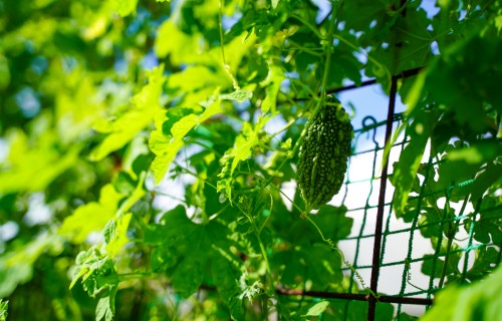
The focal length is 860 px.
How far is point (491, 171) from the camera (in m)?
1.126
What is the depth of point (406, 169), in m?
1.160
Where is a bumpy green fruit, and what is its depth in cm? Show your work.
Location: (324, 154)
Edge pixels: (312, 208), (336, 99)
Span in the image = sqrt((336 - 312)**2 + (208 - 99)**2) = 112 px
Physical span ~ 16.5 cm
Depth = focal length * physical span / span in the image = 860 * 16.5 / 112 = 126.7 cm
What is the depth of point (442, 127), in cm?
117.1
